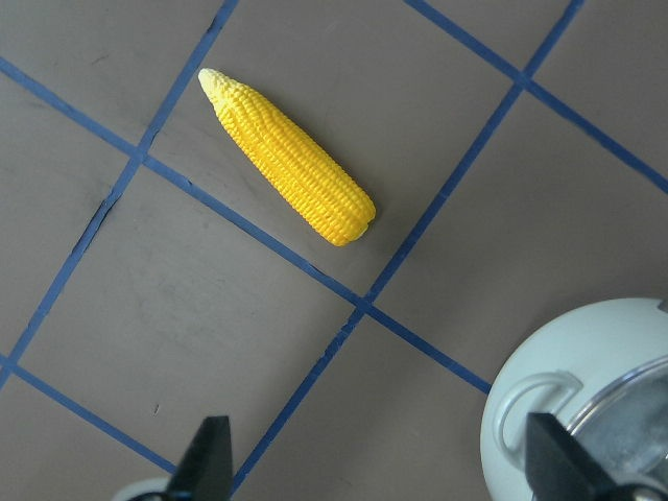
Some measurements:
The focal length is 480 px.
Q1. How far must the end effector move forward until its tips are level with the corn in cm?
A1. About 22.7 cm.

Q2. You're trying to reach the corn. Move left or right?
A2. Left.

